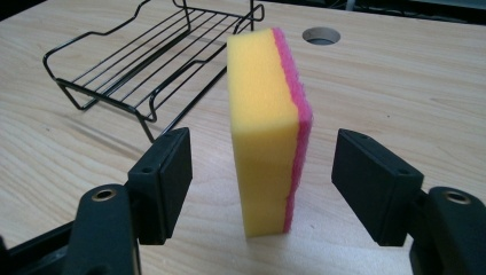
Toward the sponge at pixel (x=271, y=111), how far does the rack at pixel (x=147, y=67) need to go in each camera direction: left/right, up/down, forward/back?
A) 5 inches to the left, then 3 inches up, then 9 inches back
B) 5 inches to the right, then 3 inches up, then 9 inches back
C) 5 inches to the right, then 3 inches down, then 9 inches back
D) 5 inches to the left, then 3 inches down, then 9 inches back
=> C) 5 inches to the right, then 3 inches down, then 9 inches back
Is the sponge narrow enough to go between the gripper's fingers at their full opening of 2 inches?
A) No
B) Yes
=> B) Yes
